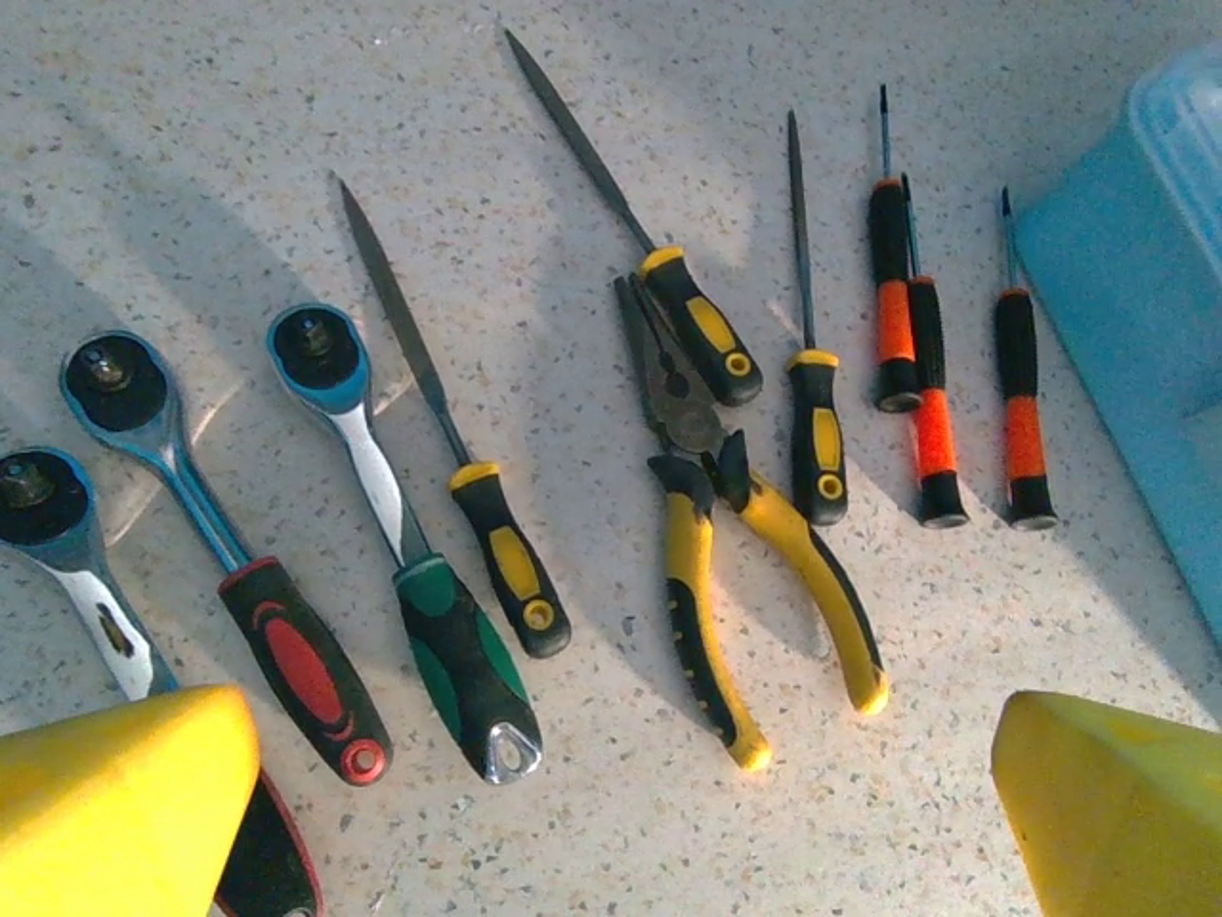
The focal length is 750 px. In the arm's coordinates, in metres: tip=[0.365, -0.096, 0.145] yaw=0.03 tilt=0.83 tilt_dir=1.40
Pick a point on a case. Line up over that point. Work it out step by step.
Case: at (1146, 289)
Where the gripper would land: (533, 722)
Offset right in the image ≈ 0.200 m
Offset up in the image ≈ 0.138 m
Image right, in the arm's axes = (cos(yaw), sin(yaw)) = (cos(0.03), sin(0.03)) = (1.000, 0.030)
Image up, in the arm's axes = (-sin(yaw), cos(yaw)) = (-0.030, 1.000)
Move = offset right * image right + offset up * image up = 0.200 * (1.000, 0.030) + 0.138 * (-0.030, 1.000) = (0.196, 0.144) m
Goal = tip + move = (0.365, -0.096) + (0.196, 0.144) = (0.561, 0.048) m
Length of the move = sqrt(0.196^2 + 0.144^2) = 0.243 m
Already lined up (within 0.02 m)? 0.243 >= 0.02, so no
